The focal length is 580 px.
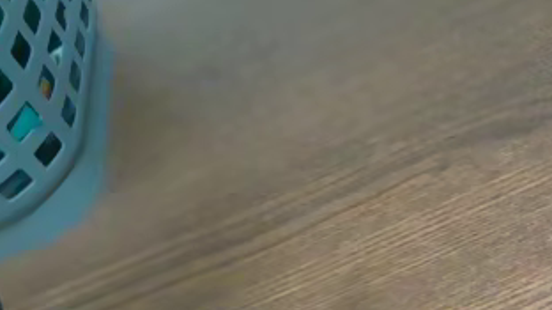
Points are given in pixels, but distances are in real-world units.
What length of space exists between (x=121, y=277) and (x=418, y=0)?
0.783ft

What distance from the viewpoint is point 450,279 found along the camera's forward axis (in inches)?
9.33

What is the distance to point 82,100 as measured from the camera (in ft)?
1.20

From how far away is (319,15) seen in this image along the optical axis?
15.14 inches

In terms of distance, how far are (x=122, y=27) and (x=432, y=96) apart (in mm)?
287

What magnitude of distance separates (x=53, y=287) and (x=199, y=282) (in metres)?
0.09

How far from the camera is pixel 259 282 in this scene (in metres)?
0.27

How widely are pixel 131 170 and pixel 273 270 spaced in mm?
129

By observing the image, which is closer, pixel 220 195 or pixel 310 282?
pixel 310 282

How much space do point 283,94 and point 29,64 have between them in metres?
0.14

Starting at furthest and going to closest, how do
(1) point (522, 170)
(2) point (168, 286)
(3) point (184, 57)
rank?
1. (3) point (184, 57)
2. (2) point (168, 286)
3. (1) point (522, 170)

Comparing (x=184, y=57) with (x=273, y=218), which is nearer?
(x=273, y=218)

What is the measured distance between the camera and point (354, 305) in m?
0.25

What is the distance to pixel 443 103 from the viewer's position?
295 mm

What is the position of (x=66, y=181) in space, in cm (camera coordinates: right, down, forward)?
(-11.8, 1.4, 33.0)

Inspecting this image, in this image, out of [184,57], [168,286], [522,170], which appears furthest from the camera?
[184,57]

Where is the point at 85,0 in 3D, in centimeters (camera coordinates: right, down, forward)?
(-13.8, -11.3, 41.5)

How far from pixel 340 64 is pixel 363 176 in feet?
0.29

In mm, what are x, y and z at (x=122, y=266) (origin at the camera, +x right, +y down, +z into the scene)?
(-80, 58, 311)

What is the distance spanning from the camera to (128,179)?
1.159ft

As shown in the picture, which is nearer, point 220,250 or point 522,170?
point 522,170

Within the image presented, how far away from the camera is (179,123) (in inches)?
14.54

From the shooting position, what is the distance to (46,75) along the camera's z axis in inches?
12.63
